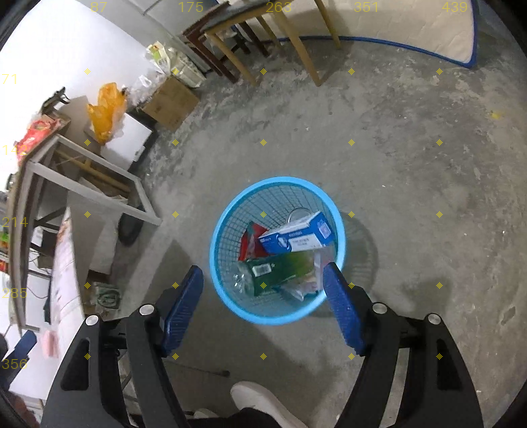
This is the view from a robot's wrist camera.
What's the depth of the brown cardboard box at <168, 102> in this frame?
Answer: about 103.3cm
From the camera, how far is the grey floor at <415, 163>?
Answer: about 42.5cm
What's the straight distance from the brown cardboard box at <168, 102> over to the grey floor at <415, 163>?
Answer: about 126.4cm
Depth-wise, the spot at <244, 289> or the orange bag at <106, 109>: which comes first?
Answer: the spot at <244, 289>
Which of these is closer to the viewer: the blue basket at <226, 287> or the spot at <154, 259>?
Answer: the blue basket at <226, 287>
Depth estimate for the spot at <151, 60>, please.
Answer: about 128.5cm
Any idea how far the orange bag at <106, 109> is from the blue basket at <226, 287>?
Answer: about 158.7cm
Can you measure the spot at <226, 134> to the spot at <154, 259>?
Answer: about 65.6cm
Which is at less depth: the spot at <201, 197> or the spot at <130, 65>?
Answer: the spot at <201, 197>
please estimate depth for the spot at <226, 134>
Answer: about 85.4cm
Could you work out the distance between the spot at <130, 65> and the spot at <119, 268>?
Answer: about 172.2cm
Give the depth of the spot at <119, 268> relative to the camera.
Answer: about 102.8cm
